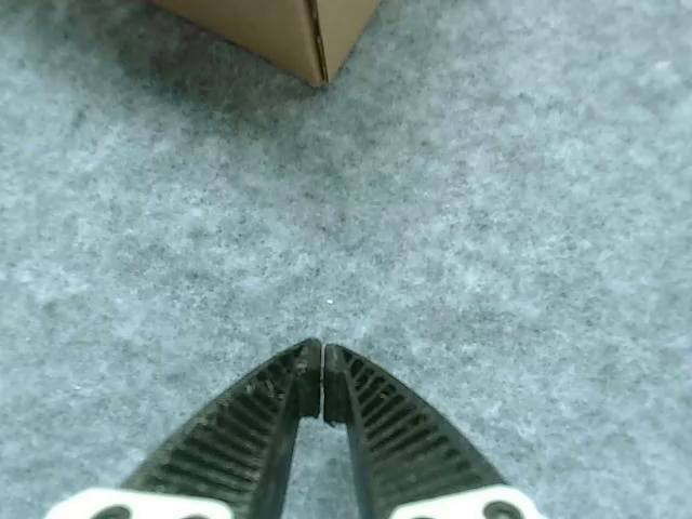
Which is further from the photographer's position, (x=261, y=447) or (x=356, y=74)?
(x=356, y=74)

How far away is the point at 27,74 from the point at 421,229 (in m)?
0.141

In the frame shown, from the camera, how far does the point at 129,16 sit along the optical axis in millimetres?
165

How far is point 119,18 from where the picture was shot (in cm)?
16.5

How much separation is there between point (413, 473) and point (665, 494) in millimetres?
91

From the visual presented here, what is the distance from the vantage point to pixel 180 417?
141mm

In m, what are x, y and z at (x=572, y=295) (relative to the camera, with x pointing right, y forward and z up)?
(0.062, 0.141, -0.010)

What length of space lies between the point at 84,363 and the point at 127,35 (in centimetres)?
10.8

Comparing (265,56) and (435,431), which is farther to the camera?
(265,56)

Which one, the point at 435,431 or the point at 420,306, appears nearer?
the point at 435,431

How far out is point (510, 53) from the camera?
15.6 cm

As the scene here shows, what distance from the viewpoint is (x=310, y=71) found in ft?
0.490

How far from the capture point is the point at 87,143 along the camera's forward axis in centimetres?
15.7

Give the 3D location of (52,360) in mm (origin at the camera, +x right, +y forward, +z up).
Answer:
(-90, 145, -30)

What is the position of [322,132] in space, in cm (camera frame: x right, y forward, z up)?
(-1.1, 15.4, 4.0)

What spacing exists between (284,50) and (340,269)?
6.7 cm

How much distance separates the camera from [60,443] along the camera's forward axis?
0.460 feet

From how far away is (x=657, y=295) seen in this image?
14.0cm

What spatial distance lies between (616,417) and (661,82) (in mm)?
103

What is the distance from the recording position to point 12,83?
0.533 feet

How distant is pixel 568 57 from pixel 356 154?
0.242ft
